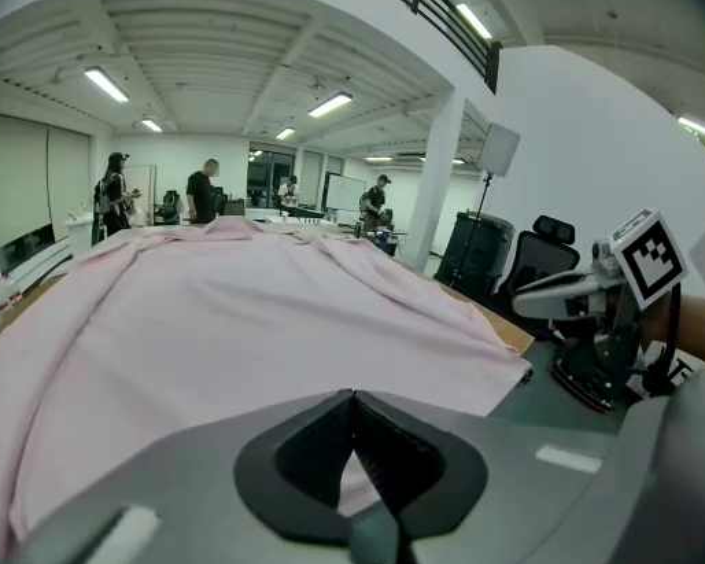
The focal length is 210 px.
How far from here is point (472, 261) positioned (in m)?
1.94

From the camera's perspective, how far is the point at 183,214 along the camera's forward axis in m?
4.76

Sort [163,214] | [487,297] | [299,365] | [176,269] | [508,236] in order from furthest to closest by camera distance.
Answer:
1. [163,214]
2. [508,236]
3. [487,297]
4. [176,269]
5. [299,365]

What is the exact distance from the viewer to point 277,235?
711 mm

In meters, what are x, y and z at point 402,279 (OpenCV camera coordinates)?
(0.109, -0.006, 0.445)

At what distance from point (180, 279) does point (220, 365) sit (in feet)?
0.78

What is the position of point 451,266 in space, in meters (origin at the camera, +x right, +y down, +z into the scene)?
(1.078, -0.170, 2.134)

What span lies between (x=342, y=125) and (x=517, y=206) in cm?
400.0

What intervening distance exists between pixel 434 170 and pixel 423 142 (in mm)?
3352

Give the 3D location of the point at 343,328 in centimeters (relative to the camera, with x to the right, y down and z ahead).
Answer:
(-1.2, 6.3, 27.5)

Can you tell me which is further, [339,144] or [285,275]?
[339,144]

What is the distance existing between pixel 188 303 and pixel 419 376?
0.32m

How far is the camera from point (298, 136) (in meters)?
5.33

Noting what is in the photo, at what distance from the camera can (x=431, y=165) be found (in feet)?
6.78

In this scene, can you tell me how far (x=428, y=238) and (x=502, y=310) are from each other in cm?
125.8

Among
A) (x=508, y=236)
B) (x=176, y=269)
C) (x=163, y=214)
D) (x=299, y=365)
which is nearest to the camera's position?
(x=299, y=365)

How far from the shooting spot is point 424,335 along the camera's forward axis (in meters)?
0.29

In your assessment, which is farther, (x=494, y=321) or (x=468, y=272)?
(x=468, y=272)

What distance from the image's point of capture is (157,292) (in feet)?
0.84

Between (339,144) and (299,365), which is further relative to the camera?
(339,144)

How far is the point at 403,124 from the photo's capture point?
11.945 ft

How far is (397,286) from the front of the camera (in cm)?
42.5

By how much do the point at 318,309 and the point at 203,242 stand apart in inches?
18.98
